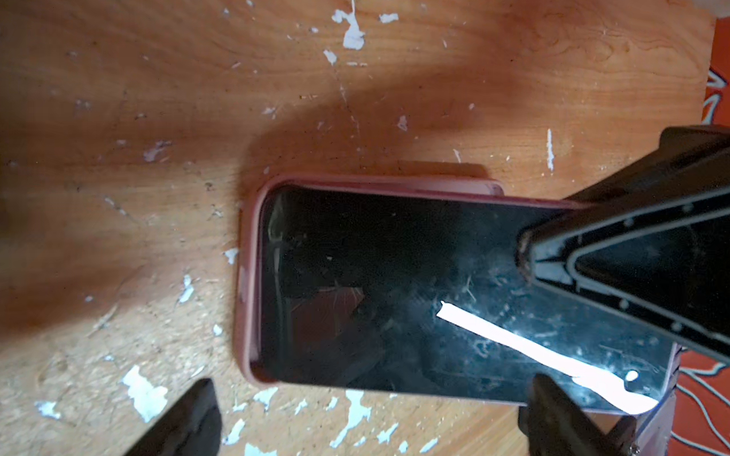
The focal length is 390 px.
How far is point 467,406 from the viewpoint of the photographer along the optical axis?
0.257 meters

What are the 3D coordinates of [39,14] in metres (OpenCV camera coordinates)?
(-0.083, -0.051, 0.093)

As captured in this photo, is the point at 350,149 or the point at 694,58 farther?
the point at 694,58

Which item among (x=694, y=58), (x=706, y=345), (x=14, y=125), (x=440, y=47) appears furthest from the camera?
(x=694, y=58)

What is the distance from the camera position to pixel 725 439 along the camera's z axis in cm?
61.1

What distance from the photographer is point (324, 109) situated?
5.83 inches

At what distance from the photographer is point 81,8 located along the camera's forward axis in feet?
0.319

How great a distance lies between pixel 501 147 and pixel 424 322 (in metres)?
0.129

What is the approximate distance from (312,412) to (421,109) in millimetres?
137

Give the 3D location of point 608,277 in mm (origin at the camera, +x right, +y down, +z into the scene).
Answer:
(80, 15, 130)

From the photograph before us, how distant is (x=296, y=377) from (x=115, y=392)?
5.6 cm

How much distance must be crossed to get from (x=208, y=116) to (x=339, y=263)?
63 millimetres

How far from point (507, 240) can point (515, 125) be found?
0.123 metres

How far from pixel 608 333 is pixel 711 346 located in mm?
27

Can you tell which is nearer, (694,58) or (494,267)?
(494,267)

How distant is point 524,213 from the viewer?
0.427ft

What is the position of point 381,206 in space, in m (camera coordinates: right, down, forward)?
(0.006, -0.007, 0.130)

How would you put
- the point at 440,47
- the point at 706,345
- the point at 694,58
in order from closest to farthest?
the point at 706,345 → the point at 440,47 → the point at 694,58

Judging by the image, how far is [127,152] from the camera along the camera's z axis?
4.42 inches

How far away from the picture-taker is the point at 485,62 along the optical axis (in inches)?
7.89

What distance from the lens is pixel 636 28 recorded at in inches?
12.15

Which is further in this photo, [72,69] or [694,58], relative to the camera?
[694,58]

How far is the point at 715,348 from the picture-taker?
12.2cm
